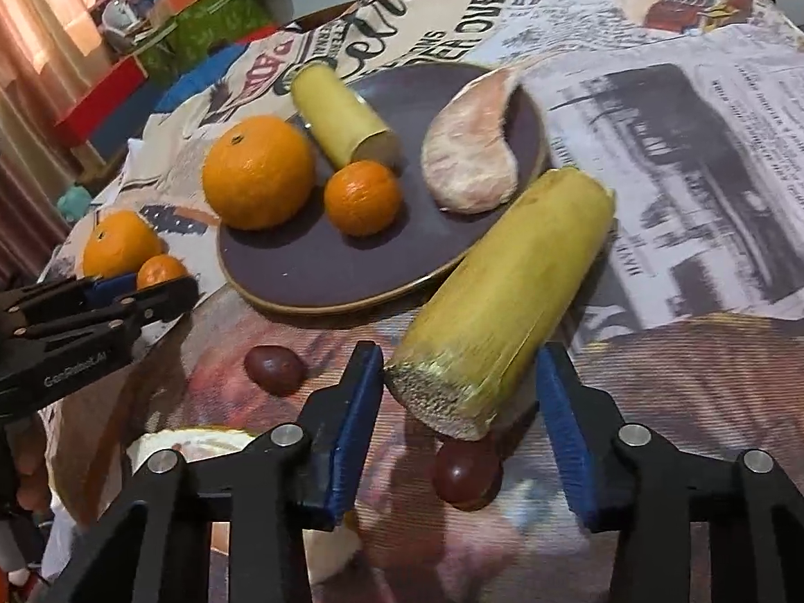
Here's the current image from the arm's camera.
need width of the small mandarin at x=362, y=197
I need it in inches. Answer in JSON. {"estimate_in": 1.5}
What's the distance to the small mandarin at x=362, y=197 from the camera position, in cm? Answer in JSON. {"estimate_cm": 19.0}
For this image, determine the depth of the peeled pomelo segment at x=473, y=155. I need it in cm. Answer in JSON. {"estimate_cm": 19.4}
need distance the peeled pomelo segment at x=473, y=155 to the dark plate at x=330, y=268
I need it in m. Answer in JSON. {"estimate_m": 0.087}
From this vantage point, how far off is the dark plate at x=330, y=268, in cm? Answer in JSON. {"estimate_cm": 20.2}
